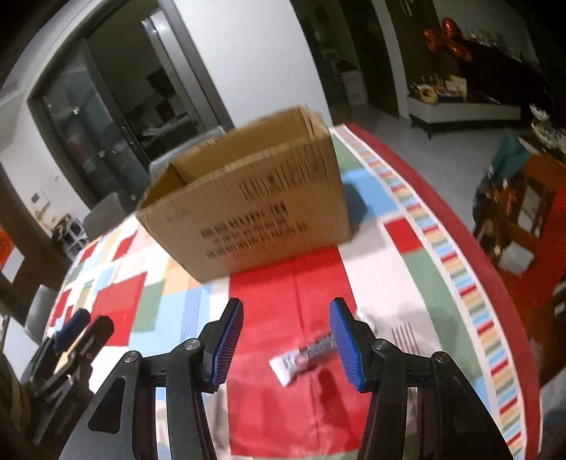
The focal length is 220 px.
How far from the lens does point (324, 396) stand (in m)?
0.168

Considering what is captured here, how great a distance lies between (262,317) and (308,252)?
0.333 feet

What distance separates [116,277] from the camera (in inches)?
17.06

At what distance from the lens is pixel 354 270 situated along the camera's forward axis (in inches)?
9.86

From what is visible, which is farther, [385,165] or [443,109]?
[443,109]

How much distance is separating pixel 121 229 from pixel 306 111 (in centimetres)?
75.7

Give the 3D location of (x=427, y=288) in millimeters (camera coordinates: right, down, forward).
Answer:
(156, 49, 200)

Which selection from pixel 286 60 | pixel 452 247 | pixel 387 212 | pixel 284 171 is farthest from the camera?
pixel 286 60

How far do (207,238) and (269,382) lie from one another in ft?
0.576

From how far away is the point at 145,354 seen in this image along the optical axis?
25.8 centimetres

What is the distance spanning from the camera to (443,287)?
19.2 centimetres

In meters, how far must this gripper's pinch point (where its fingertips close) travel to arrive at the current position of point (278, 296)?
0.136

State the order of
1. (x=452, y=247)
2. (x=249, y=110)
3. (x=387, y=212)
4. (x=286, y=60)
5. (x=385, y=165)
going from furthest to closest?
(x=249, y=110), (x=286, y=60), (x=385, y=165), (x=387, y=212), (x=452, y=247)

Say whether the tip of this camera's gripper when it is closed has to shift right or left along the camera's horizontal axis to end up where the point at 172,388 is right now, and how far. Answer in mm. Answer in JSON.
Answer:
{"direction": "left", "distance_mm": 38}

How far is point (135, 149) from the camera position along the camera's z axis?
1.240m

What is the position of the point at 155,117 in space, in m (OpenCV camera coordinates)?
(-2.293, -2.217, 2.841)

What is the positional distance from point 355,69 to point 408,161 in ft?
7.073

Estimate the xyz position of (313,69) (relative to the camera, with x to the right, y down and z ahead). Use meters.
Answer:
(0.158, -1.020, 0.974)

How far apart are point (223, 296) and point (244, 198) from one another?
0.149 meters

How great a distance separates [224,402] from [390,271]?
0.790 feet

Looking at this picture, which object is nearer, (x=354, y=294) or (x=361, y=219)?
(x=354, y=294)

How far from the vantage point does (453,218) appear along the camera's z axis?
23.6 centimetres

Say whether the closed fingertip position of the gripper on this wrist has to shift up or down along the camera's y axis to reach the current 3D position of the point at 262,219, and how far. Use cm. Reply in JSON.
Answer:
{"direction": "up", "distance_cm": 6.2}

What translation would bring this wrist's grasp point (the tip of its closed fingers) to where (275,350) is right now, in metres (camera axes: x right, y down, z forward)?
(-0.013, 0.079, 0.087)

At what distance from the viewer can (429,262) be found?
0.218m

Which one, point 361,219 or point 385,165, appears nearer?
point 361,219

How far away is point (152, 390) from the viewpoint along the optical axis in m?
0.061
